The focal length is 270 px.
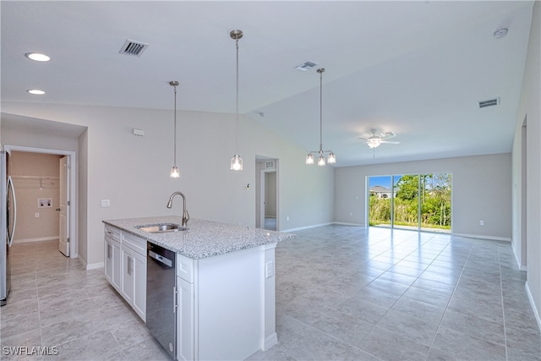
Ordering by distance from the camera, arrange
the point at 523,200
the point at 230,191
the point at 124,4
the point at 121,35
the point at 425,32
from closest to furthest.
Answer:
the point at 124,4 < the point at 121,35 < the point at 425,32 < the point at 523,200 < the point at 230,191

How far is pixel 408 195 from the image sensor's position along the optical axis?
905 centimetres

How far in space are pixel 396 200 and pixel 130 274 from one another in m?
8.80

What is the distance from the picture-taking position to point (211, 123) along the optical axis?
19.7ft

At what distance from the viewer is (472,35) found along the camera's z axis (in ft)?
10.3

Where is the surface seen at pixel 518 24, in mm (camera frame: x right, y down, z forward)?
(2721, -1715, 2936)

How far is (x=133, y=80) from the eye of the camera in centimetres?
341

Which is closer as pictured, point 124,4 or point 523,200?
point 124,4

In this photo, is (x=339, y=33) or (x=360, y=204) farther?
(x=360, y=204)

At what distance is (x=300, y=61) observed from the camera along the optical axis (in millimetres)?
3281

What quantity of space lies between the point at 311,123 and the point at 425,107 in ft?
8.38

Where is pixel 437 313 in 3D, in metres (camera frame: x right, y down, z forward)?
(1.83, 1.46, 2.94)

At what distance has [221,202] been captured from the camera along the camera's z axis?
6.20 meters

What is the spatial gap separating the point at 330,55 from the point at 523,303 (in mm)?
3744

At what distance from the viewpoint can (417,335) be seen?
8.19 feet

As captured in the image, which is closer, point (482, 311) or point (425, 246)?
point (482, 311)

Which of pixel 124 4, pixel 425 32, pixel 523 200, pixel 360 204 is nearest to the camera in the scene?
pixel 124 4

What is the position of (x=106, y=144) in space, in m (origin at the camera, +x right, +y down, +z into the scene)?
(-2.82, -0.61, 4.59)

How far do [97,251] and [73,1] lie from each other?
394 centimetres

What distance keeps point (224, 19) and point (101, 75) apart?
1841 mm

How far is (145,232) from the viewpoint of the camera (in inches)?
101

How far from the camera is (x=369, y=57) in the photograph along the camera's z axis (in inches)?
130

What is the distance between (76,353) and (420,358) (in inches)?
110
